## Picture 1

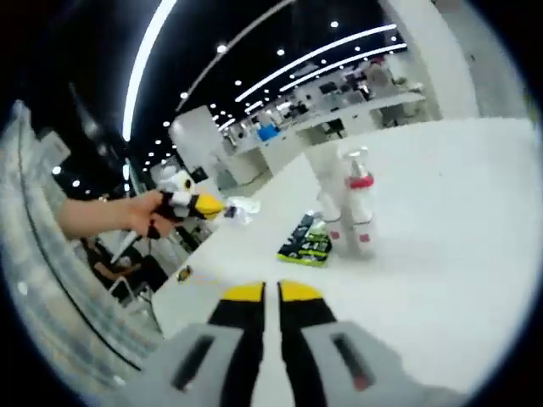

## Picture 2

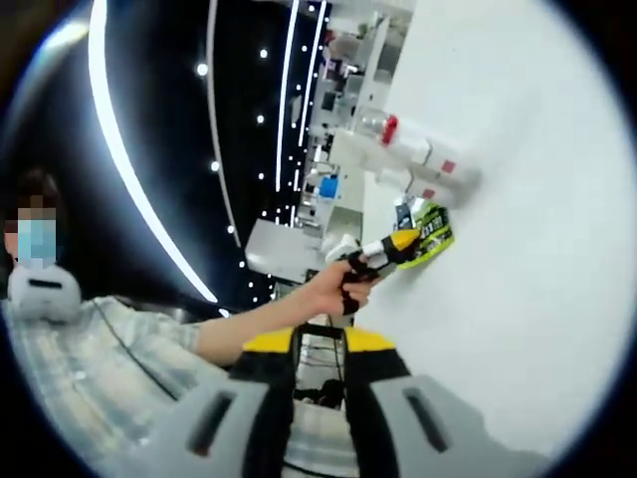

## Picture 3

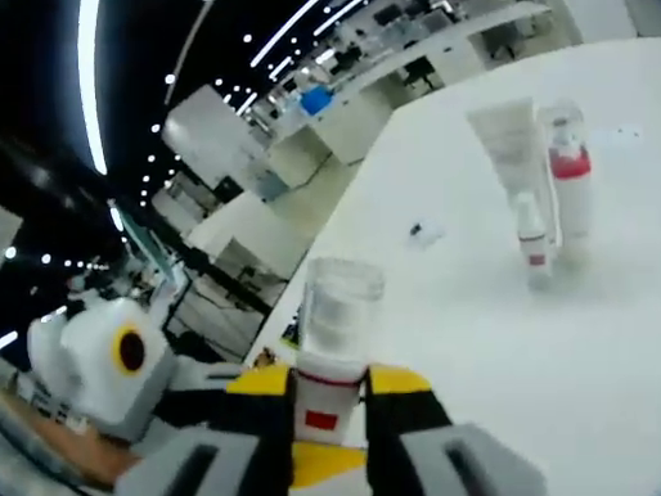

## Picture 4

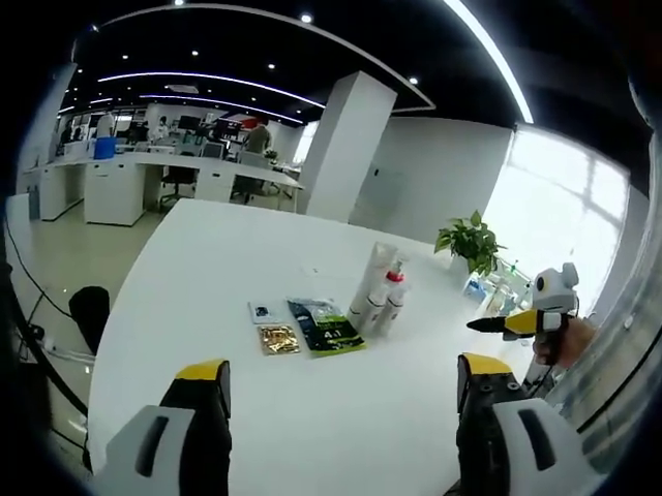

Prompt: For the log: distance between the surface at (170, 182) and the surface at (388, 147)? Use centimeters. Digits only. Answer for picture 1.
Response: 74.2

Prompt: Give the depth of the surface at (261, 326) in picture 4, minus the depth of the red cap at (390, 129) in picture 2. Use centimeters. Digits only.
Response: 14.1

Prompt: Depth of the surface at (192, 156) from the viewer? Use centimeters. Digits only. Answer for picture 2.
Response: 244.6

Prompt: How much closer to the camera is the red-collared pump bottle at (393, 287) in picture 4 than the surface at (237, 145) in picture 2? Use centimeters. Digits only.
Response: 305.5

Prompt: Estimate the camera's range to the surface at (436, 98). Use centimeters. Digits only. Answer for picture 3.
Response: 77.0

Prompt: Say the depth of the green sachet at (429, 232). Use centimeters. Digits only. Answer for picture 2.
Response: 29.2

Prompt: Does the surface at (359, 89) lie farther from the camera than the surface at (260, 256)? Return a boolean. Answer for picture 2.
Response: False

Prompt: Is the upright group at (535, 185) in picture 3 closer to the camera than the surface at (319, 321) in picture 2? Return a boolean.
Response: True

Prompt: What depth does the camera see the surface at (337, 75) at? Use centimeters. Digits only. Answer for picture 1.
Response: 407.5

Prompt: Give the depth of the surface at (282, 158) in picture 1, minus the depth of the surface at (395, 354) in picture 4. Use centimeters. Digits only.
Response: 247.6

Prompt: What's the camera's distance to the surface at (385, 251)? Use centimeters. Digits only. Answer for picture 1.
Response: 24.3

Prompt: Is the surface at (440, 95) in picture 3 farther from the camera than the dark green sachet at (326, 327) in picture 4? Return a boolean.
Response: True

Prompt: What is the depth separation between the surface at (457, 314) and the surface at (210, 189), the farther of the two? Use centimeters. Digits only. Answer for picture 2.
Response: 294.5

